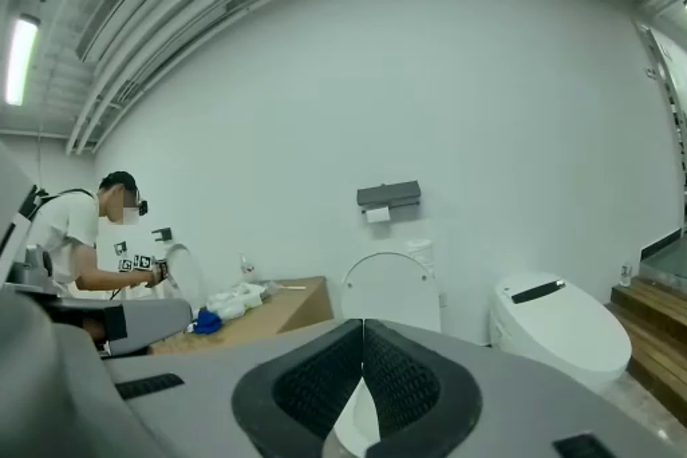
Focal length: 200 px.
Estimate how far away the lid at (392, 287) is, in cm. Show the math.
True size ~ 34.9 cm
Edge pixels: (344, 281), (436, 294)
Size in pixels = sqrt((436 - 344)**2 + (294 - 281)**2) = 93 px
Depth = focal length * true size / size in pixels = 200 * 34.9 / 93 = 75.1 cm
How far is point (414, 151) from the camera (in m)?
0.937
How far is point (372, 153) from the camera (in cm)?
96.7
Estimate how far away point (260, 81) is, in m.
1.011
